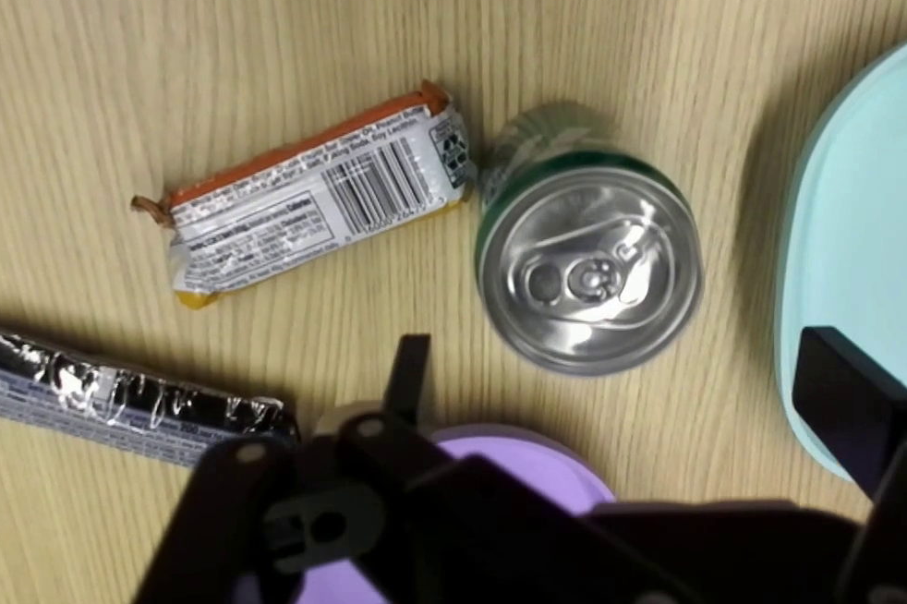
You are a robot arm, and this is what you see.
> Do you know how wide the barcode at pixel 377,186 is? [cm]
3.1
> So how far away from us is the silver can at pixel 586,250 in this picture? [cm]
15.8
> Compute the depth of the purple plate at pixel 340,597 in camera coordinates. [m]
0.328
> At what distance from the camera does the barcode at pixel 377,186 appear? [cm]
23.0
